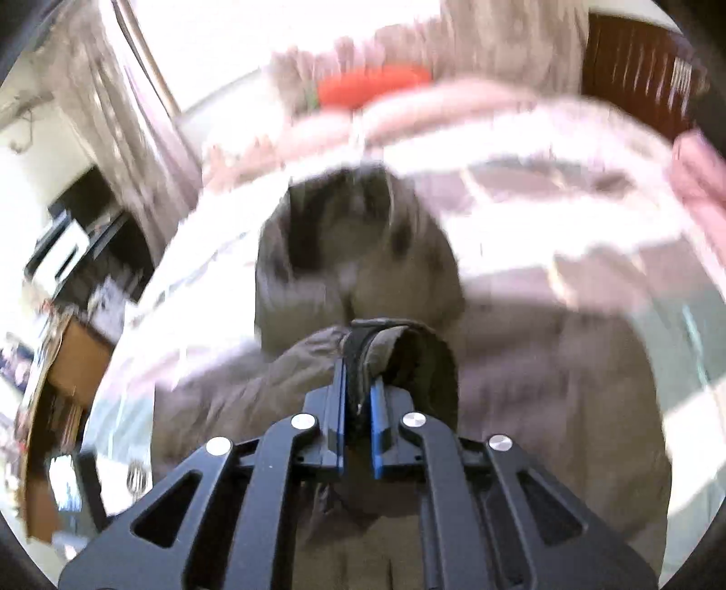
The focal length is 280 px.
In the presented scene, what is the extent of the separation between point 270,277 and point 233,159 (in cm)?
82.9

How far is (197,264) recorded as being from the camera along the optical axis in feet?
2.136

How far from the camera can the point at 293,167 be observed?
859 mm

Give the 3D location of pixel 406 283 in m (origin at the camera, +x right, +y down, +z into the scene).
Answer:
(0.052, -0.015, 0.298)

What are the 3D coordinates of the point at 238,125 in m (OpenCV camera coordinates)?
(-0.458, -0.661, 0.856)

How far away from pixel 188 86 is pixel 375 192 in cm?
145.2

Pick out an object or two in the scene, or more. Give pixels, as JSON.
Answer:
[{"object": "jacket", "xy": [363, 345]}, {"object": "dark cabinet", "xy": [635, 68]}]

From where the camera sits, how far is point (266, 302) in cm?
34.0

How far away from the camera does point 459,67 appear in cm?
86.7

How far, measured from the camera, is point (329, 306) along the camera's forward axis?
1.017ft

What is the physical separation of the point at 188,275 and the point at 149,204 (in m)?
0.977

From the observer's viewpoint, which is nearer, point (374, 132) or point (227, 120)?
point (374, 132)

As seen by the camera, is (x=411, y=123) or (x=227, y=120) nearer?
(x=411, y=123)

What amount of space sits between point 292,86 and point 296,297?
1138 millimetres

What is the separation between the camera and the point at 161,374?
0.443 metres

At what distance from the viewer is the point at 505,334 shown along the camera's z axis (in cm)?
28.2

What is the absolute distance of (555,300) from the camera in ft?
0.955

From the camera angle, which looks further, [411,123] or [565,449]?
[411,123]
